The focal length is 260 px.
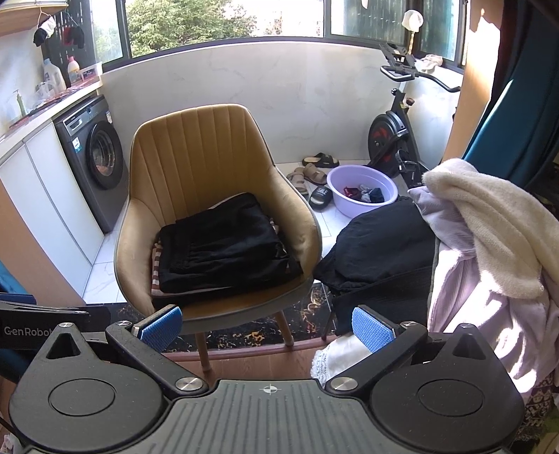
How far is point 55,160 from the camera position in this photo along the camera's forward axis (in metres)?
0.996

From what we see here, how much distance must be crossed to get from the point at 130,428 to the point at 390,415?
54mm

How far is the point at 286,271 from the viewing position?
640 millimetres

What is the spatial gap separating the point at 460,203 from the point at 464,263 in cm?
9.6

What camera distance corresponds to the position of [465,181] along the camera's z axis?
0.345 metres

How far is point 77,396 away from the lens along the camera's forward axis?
0.038 m

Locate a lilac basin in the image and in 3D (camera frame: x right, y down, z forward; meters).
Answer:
(362, 190), at (0.555, -0.245, 1.712)

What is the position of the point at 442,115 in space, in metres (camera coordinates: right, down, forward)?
(1.033, -0.715, 1.342)

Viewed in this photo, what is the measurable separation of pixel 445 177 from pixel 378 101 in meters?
1.746

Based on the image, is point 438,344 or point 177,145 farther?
point 177,145

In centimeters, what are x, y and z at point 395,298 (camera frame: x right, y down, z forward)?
(20.1, 12.0, 41.3)

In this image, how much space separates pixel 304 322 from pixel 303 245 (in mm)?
464

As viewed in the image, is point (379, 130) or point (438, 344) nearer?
point (438, 344)

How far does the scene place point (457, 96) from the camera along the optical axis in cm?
116.8

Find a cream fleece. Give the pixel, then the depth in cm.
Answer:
(491, 217), 29.8 cm

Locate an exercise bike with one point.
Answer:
[395,132]

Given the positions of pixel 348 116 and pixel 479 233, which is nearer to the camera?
pixel 479 233

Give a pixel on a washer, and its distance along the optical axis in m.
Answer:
[92,153], 1.258 m

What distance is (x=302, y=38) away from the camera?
1524mm

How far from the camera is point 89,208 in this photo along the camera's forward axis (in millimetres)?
1338

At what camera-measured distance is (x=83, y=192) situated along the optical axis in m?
1.268
